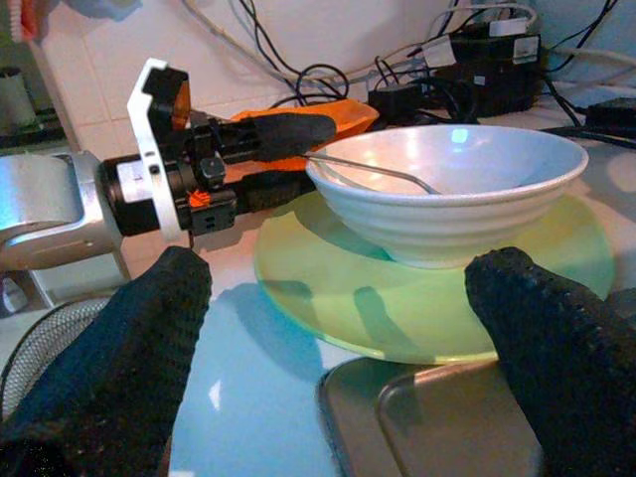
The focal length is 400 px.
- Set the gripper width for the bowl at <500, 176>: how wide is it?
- 11.7 cm
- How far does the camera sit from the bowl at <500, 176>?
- 26.0 cm
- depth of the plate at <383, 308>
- 19.9 cm
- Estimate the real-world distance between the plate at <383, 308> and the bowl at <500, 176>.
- 13.0 cm
